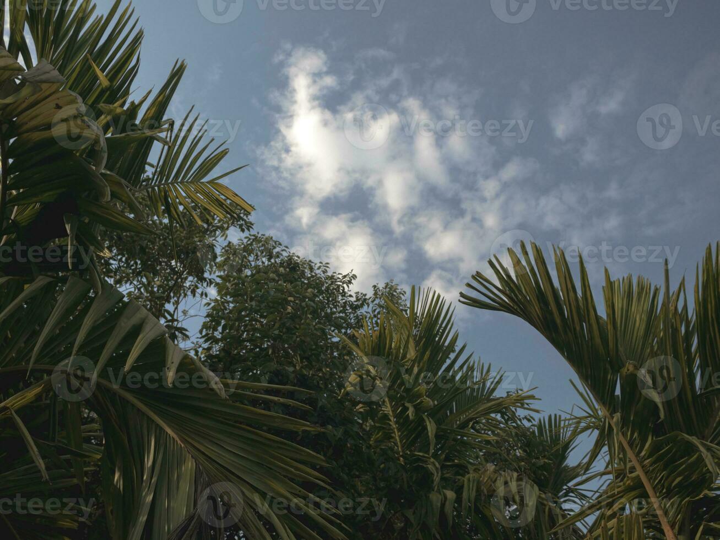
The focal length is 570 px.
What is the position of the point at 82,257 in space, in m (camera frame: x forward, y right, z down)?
(1.87, -0.91, -0.04)

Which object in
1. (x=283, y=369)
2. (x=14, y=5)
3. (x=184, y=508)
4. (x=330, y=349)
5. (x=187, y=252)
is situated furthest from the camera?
(x=187, y=252)

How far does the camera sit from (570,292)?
253cm

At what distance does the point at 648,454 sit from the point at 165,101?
8.45ft

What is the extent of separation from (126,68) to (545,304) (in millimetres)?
2093

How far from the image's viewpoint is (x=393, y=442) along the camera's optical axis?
12.3ft

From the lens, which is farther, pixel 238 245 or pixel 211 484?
pixel 238 245

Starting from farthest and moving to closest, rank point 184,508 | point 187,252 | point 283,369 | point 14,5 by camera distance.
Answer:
point 187,252
point 283,369
point 14,5
point 184,508

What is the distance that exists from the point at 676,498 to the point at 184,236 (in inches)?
197

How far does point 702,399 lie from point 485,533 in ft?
5.15

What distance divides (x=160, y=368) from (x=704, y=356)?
6.97ft

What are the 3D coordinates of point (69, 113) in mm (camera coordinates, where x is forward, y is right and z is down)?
(1600, -813, -437)

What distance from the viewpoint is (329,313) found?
4941mm

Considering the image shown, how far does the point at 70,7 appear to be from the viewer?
237cm

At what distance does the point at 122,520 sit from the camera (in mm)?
1824

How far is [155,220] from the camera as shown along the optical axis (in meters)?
6.51

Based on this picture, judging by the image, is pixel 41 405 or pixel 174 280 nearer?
pixel 41 405

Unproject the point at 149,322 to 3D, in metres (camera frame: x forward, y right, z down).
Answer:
(1.73, -0.63, 0.16)

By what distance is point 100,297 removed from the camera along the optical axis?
175cm

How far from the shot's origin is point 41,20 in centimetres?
226

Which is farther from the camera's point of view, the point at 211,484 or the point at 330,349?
the point at 330,349

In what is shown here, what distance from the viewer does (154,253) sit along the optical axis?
599 centimetres

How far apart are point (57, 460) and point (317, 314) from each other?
2606 millimetres
